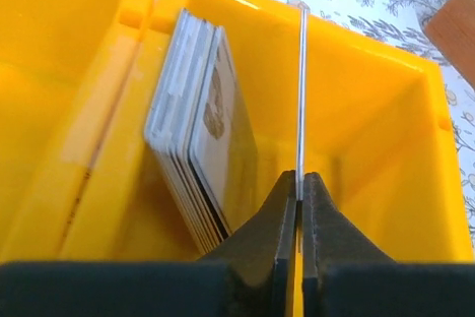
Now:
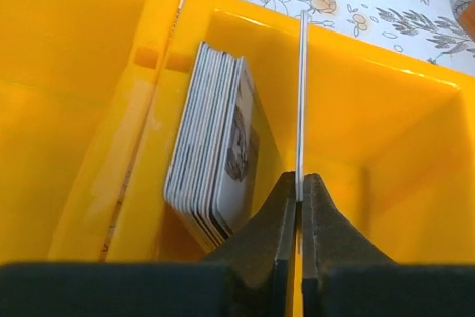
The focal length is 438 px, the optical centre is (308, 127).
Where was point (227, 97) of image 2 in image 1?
[207, 58]
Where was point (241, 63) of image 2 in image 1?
[220, 31]
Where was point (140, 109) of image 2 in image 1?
[123, 61]
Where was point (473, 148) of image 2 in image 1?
[436, 125]
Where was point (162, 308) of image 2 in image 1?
on the gripper
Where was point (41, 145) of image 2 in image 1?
[17, 119]
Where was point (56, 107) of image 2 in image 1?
[34, 84]
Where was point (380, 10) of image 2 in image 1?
[351, 18]
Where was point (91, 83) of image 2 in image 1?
[71, 62]
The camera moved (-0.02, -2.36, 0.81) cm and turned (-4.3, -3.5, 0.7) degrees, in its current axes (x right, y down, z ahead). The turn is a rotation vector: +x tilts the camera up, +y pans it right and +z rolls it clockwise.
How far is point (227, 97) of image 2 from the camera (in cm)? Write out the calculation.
In image 1: (207, 58)
Lens distortion: small
Without the rotation = (207, 58) rotated by (4.3, 3.5, -0.7) degrees = (233, 26)
Disparity in y = 26 - 97 = -71 px
Pixels from centre = 26 - 127 = -101 px
Depth = (focal length × move down - pixels from centre × move ahead) / disparity = (438 × (-2.36) - (-101) × 0.81) / (-71) = (-1033.68 - (-81.81)) / (-71) = -951.87 / (-71) = 13.4 cm
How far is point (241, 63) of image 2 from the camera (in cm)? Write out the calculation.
In image 1: (220, 31)
Lens distortion: small
Without the rotation = (220, 31) rotated by (4.3, 3.5, -0.7) degrees = (245, -2)
Disparity in y = -2 - 63 = -65 px
Pixels from centre = -2 - 127 = -129 px
Depth = (focal length × move down - pixels from centre × move ahead) / disparity = (438 × (-2.36) - (-129) × 0.81) / (-65) = (-1033.68 - (-104.49)) / (-65) = -929.19 / (-65) = 14.3 cm
